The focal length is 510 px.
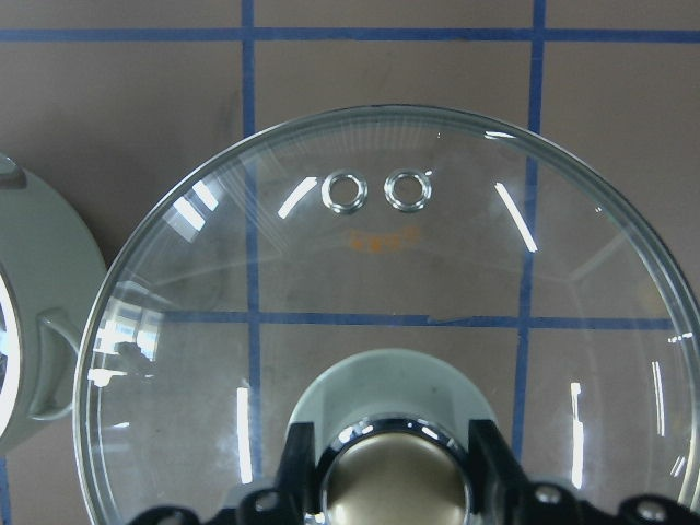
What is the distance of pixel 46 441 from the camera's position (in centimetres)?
47.0

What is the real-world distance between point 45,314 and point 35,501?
0.868 ft

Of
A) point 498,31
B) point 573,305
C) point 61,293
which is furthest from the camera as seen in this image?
point 498,31

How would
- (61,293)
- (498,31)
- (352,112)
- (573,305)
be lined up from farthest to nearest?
(498,31) > (573,305) > (61,293) > (352,112)

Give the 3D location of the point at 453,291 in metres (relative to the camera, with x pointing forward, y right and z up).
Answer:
(0.430, 0.082, -0.028)

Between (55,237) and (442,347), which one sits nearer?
(55,237)

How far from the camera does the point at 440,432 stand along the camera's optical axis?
0.143 meters

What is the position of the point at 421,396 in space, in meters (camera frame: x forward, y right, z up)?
(0.158, 0.020, -0.043)

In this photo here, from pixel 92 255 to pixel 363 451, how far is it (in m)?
0.334

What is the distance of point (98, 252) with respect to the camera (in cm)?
40.7

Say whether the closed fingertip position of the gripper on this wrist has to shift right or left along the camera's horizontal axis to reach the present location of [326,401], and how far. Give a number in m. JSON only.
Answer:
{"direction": "left", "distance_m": 0.020}

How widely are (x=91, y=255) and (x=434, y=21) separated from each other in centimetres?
33.0

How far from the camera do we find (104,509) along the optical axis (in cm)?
20.3

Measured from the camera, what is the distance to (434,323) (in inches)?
17.01

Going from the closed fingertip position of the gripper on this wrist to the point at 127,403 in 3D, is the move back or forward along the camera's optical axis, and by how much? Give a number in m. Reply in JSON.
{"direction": "forward", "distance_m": 0.058}

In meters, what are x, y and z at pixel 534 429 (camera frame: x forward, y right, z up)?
(0.426, 0.150, -0.144)

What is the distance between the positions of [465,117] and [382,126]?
1.31 inches

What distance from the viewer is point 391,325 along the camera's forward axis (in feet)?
1.315

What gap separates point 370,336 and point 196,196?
223 millimetres

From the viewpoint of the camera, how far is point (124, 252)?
20.9 cm

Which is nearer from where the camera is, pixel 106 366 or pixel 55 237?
pixel 106 366

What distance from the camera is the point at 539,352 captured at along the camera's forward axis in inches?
17.08

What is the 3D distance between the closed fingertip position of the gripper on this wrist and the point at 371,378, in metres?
0.023

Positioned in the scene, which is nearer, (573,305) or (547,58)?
(573,305)

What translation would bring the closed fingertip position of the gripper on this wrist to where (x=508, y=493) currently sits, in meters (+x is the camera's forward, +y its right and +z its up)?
(-0.044, 0.024, 0.006)

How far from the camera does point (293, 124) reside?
0.663 feet

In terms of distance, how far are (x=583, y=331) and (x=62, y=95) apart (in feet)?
1.543
